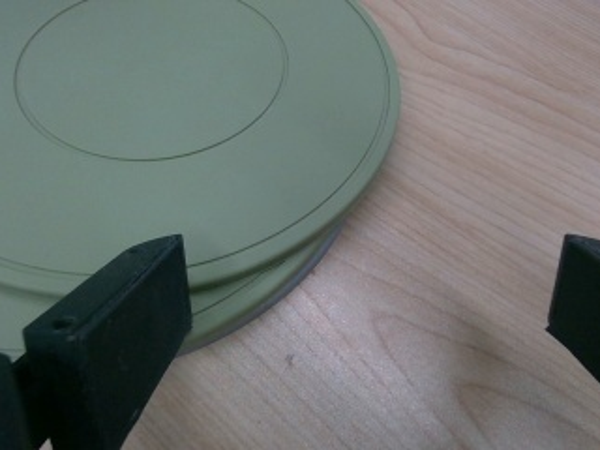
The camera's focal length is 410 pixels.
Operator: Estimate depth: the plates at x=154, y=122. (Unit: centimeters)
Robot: 12.7 centimeters
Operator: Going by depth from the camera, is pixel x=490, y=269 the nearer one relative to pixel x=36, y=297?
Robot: nope
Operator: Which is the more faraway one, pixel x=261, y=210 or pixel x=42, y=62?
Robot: pixel x=42, y=62
